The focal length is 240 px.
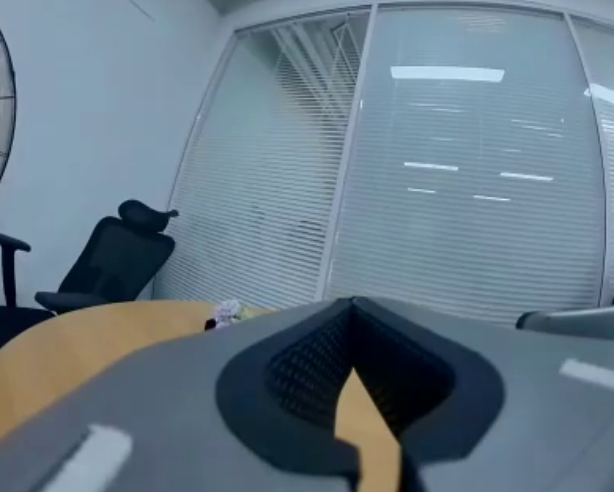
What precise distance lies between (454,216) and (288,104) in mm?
987

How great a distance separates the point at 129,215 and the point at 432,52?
5.739 feet

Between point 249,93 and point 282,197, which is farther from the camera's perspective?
point 249,93

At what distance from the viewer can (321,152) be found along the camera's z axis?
101.3 centimetres

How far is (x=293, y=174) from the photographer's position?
3.523 ft

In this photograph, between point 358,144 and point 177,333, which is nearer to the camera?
point 177,333

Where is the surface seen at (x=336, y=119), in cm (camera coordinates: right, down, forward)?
(12.4, -58.6, 98.8)

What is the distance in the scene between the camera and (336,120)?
98.7 centimetres

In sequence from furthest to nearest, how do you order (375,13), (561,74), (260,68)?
(260,68)
(375,13)
(561,74)

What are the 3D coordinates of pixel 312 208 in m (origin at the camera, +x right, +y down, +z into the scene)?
(0.022, -0.158, 1.022)

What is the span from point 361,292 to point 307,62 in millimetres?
1236

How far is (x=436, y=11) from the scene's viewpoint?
0.732 m

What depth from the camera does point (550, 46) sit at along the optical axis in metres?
0.490

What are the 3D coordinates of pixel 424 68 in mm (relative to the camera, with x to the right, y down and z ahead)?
(526, -798, 792)

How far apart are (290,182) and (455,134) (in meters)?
0.762

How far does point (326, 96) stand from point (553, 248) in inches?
47.37

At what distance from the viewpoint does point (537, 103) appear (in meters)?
0.577

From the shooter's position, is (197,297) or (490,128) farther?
(197,297)

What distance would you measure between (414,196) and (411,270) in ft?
0.937

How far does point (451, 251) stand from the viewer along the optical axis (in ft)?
2.558

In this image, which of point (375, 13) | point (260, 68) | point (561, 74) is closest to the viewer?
point (561, 74)

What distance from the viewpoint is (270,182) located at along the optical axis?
1132 mm

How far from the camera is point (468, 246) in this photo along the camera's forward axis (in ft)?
2.464
